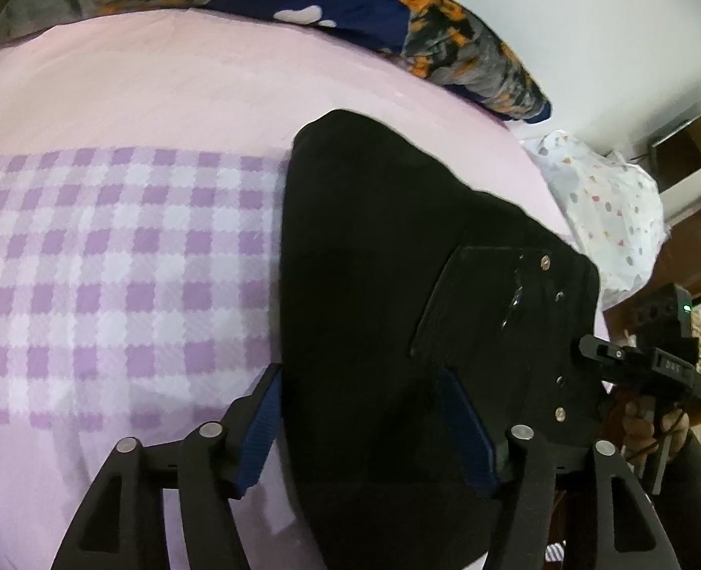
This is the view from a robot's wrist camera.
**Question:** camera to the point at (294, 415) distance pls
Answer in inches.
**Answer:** ~4 in

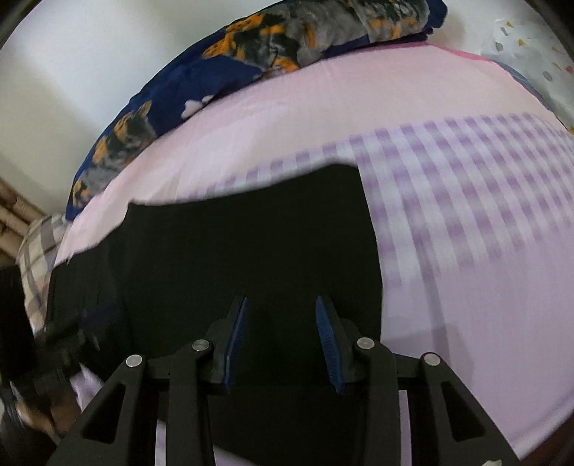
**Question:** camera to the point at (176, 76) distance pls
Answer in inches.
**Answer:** ~12 in

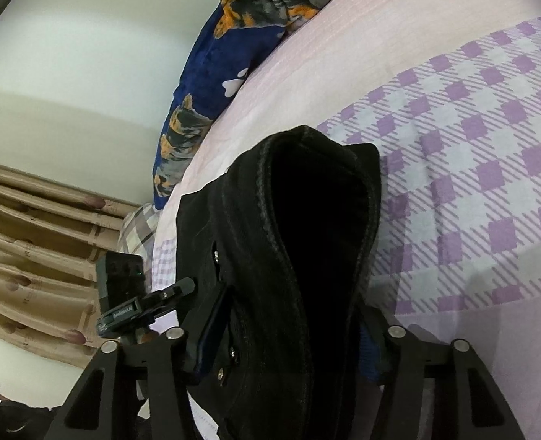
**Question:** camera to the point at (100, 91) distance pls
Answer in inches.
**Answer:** ~19 in

